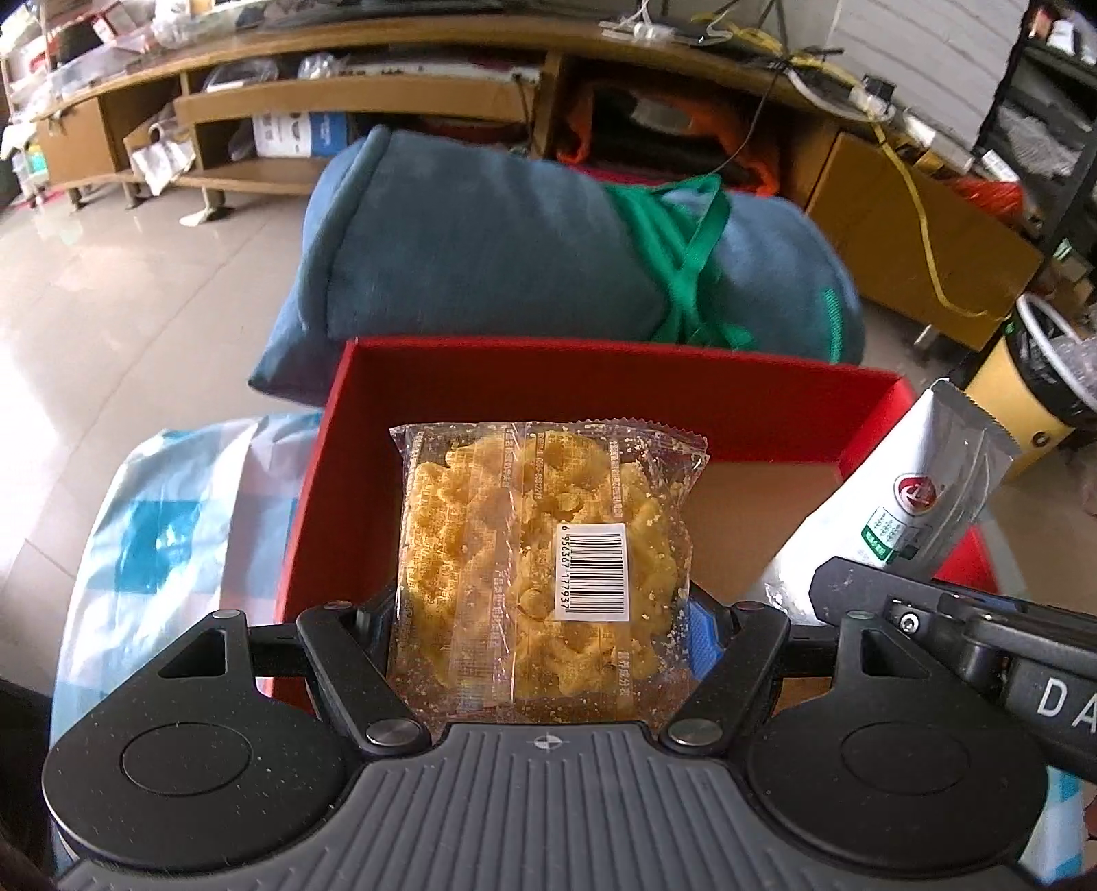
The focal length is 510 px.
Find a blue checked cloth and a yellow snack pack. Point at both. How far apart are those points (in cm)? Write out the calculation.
Blue checked cloth: at (196, 515), depth: about 21.9 cm
Yellow snack pack: at (542, 586), depth: about 11.4 cm
Gap in the image plane: about 18.0 cm
Depth gap = 21.9 - 11.4 = 10.5 cm
Total distance = sqrt(gap in the image plane^2 + depth gap^2) = sqrt(18.0^2 + 10.5^2) = 20.8 cm
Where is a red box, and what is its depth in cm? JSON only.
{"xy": [755, 406], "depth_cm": 24.0}
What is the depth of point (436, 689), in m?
0.102
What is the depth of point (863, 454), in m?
0.253
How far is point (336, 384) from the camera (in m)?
0.191
